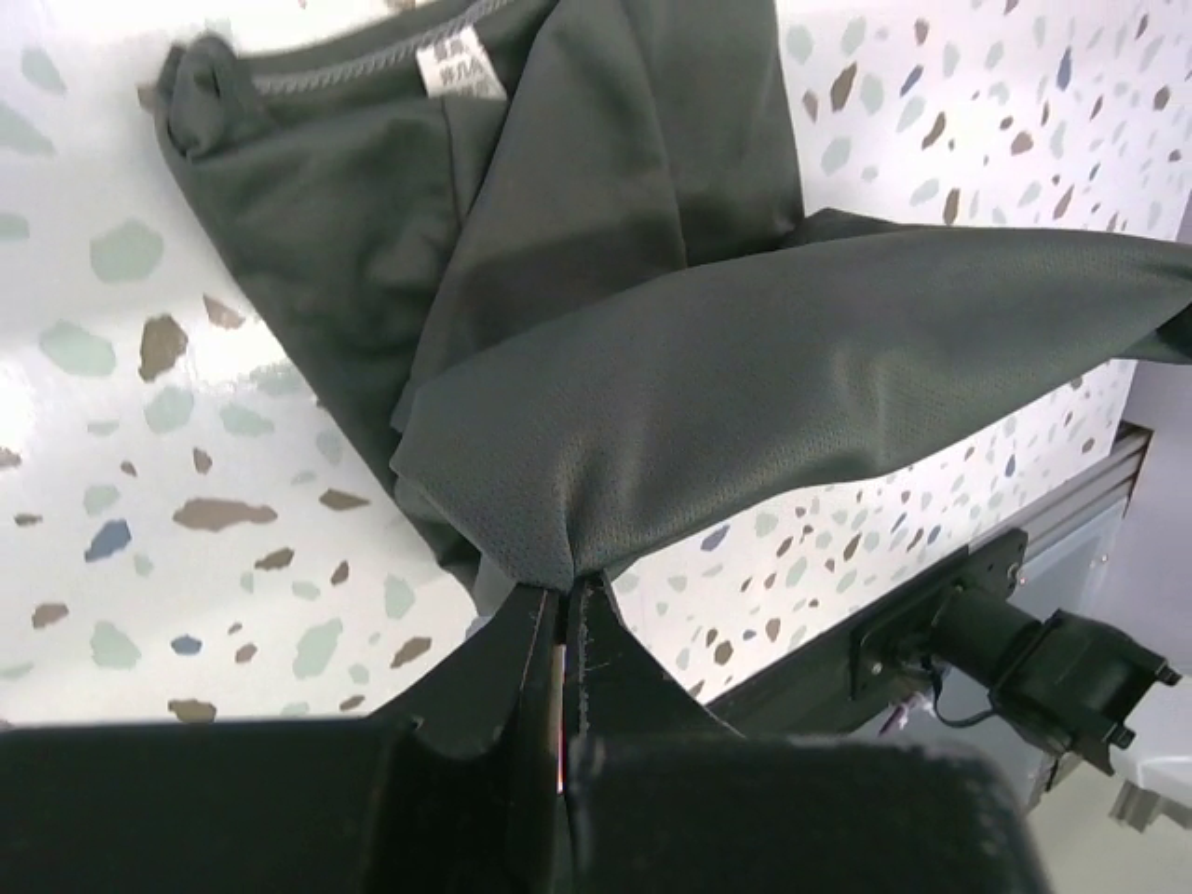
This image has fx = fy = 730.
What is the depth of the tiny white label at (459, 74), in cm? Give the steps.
Actual span ≈ 2.3 cm
Edges: (426, 90), (489, 61)
Span in the image = sqrt((489 - 426)^2 + (90 - 61)^2) = 69 px
Distance = focal length * actual span / span in the image = 730 * 2.3 / 69 = 24.3 cm
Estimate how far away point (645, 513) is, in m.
0.136
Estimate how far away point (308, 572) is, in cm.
26.8
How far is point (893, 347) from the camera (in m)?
0.155
